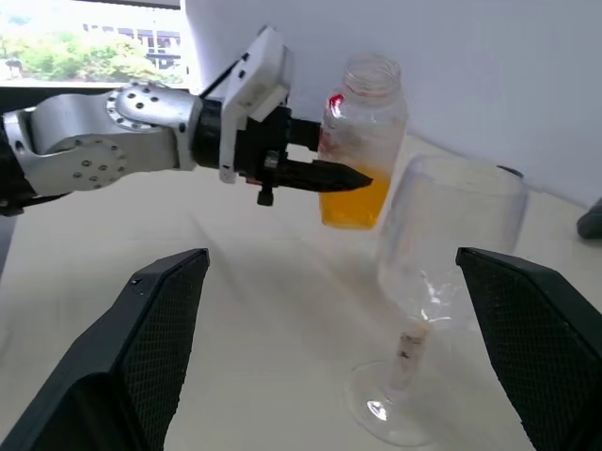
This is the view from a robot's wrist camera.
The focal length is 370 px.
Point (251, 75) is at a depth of 22.9 cm.
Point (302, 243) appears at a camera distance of 41.2 cm.
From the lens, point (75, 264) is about 34.8 cm away.
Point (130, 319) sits 6.4 cm from the camera.
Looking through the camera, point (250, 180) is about 29.2 cm away.
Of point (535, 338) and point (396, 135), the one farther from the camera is point (396, 135).
